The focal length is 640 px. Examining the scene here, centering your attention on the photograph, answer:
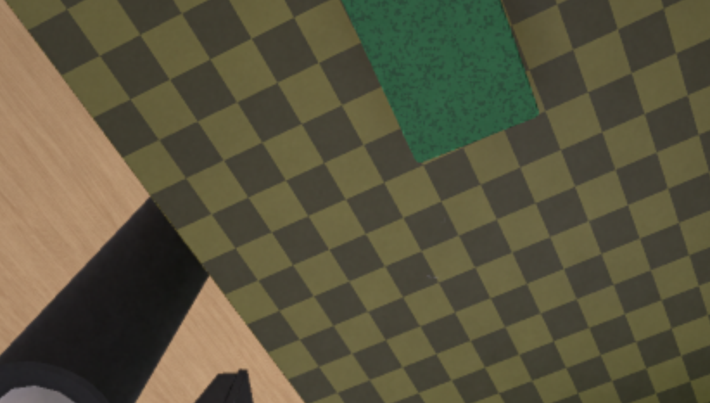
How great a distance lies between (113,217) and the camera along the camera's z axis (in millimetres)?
1390

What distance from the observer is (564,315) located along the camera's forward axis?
39.6 centimetres

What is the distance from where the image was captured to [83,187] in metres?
1.369

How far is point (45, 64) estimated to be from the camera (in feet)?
4.175

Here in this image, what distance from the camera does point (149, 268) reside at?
54.3cm

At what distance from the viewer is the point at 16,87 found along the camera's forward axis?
1.297m

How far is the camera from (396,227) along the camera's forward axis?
382 millimetres
